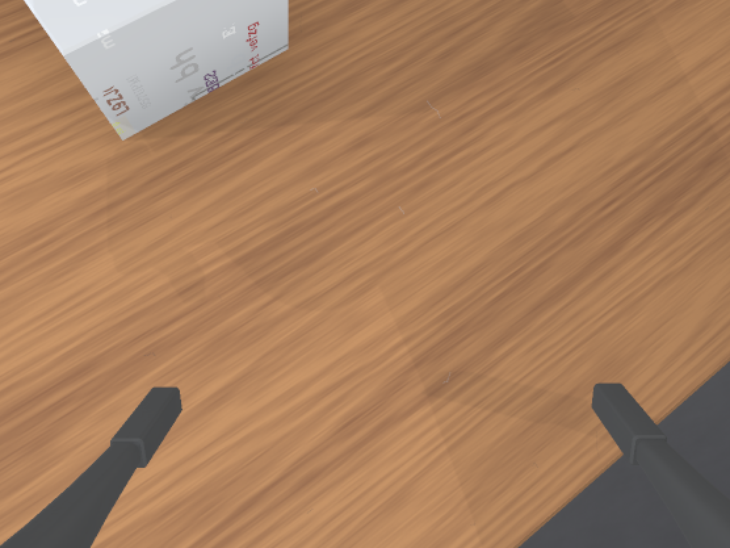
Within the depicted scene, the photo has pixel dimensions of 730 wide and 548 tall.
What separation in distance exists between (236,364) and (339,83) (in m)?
0.114

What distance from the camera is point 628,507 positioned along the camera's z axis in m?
0.721

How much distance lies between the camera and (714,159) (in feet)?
0.744

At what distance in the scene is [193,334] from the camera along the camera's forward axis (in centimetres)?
18.4

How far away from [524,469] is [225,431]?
10.5cm

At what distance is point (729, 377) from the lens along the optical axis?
0.860 meters

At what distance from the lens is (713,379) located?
2.914 feet

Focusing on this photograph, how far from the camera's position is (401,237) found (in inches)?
7.90

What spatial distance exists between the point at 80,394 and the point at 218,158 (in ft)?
0.304

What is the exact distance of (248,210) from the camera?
0.195 m

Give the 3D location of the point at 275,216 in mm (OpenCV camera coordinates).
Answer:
(-33, -21, 196)

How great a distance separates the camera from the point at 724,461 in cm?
68.1

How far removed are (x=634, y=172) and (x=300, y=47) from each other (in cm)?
14.7

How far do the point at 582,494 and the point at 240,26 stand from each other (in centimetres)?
85.6

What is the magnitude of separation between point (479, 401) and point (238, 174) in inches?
4.75

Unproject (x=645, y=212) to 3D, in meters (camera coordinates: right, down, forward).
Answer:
(0.115, -0.025, 0.217)

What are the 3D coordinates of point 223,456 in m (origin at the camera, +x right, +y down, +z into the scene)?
(-0.046, 0.060, 0.178)

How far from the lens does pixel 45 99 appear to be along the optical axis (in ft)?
0.630
